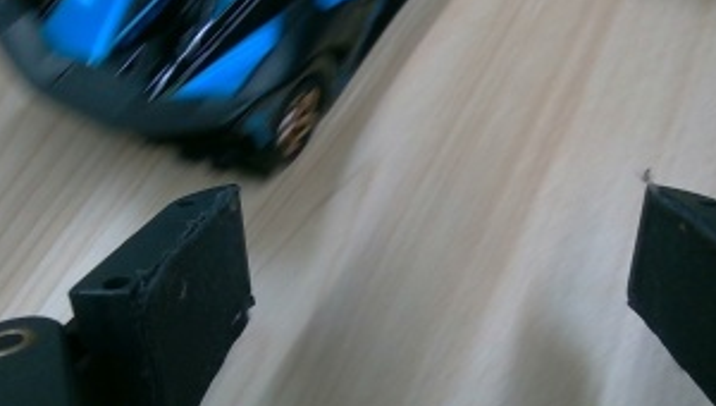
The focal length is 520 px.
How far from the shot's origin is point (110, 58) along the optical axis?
0.123 m

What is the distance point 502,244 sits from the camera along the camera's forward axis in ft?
0.407

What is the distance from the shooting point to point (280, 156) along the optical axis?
0.428 feet

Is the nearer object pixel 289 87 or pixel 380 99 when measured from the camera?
pixel 289 87

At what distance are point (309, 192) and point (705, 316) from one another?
9.2cm

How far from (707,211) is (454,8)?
10.6 cm

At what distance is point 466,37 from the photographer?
0.157m

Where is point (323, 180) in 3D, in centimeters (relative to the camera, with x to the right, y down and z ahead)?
(-0.9, -0.6, 13.6)

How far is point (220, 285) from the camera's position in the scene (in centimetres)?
9.1

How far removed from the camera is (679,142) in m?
0.135

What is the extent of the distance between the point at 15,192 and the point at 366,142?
0.091 m

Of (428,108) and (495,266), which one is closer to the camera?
(495,266)

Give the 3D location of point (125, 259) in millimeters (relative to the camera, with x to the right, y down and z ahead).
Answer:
(-33, 8, 76)

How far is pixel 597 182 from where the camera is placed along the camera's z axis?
0.131 metres

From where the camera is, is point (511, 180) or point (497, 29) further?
point (497, 29)

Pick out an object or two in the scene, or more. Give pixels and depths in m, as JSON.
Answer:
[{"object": "car", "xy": [223, 25], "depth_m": 0.127}]

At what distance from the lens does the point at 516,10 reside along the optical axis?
0.529 feet
